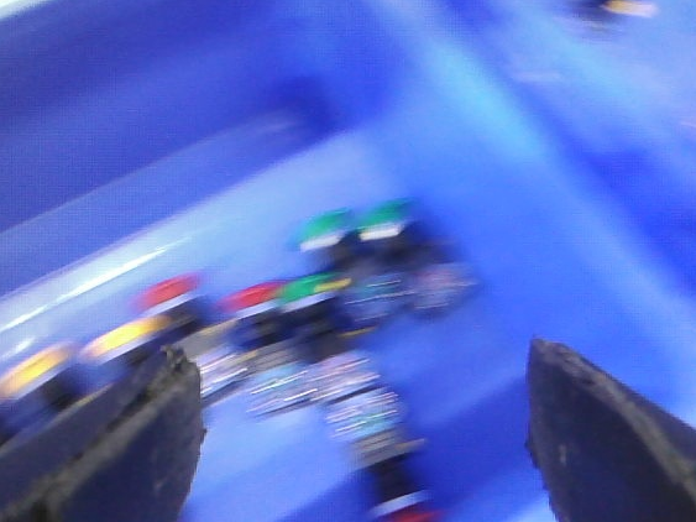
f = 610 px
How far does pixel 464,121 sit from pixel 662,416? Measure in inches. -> 8.9 in
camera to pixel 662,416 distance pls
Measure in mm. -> 86 mm
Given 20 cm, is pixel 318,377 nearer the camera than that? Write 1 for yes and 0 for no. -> 0
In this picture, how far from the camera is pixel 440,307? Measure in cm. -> 39.0 cm
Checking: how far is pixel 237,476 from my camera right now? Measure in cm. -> 36.1 cm
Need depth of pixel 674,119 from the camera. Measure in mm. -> 461 mm
